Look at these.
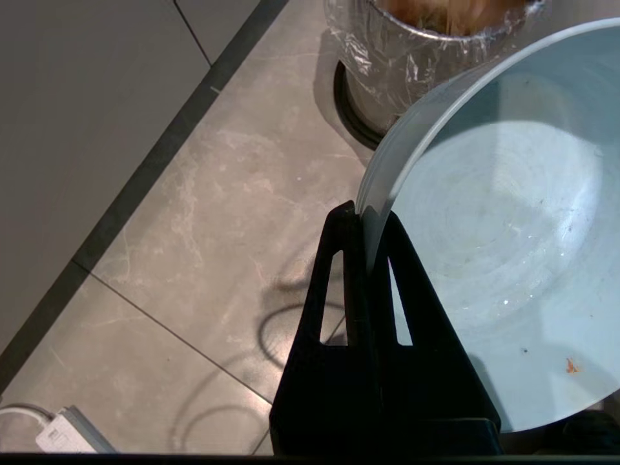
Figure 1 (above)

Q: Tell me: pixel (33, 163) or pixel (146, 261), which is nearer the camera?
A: Pixel (33, 163).
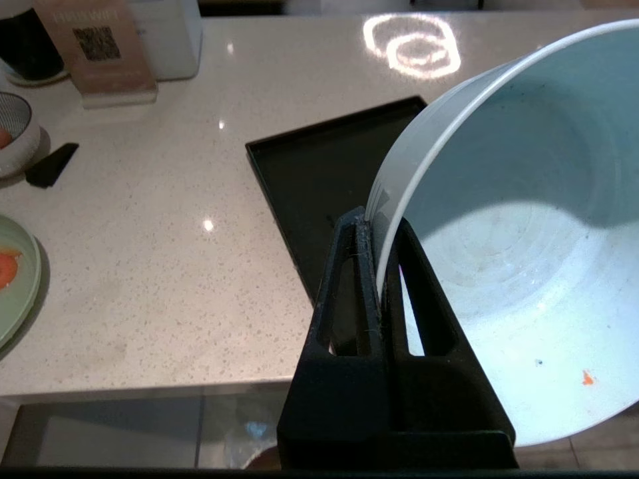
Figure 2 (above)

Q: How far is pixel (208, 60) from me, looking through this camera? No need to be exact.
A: Approx. 658 mm.
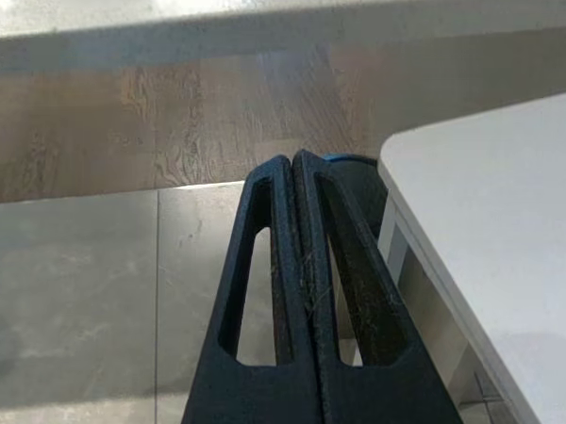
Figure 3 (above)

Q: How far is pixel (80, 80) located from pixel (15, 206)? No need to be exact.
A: Approx. 477 mm.
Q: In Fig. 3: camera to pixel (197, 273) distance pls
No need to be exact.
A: Approx. 1281 mm.
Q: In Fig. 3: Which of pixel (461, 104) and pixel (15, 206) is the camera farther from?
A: Pixel (15, 206).
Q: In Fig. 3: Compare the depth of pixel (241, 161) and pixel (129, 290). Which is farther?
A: Pixel (241, 161).
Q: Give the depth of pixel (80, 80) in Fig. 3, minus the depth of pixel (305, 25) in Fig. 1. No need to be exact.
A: 975 mm.
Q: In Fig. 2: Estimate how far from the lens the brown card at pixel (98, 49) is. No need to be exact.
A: Approx. 552 mm.
